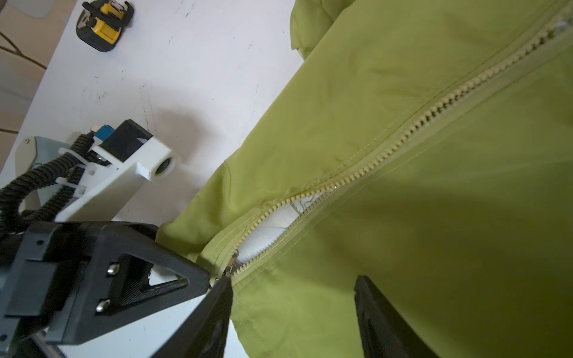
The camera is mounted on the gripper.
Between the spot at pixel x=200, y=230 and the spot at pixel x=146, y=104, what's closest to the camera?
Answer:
the spot at pixel x=200, y=230
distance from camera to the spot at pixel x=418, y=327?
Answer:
around 12.8 centimeters
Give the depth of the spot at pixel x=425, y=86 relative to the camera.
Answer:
around 13.0 centimeters
